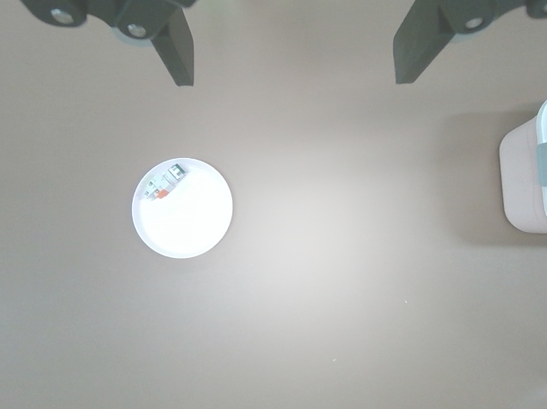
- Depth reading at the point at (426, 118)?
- 65.9 cm.
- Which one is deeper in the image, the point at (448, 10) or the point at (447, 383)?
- The point at (447, 383).
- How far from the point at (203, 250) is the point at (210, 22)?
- 45.5 cm.
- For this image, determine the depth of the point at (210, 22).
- 67.7 cm.
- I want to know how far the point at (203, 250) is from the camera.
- 61.8 cm.
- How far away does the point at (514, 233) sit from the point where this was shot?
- 63.7 cm.
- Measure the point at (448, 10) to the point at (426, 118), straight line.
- 62.5 cm.
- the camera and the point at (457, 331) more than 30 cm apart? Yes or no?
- Yes.
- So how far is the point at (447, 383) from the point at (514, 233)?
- 30.5 cm.
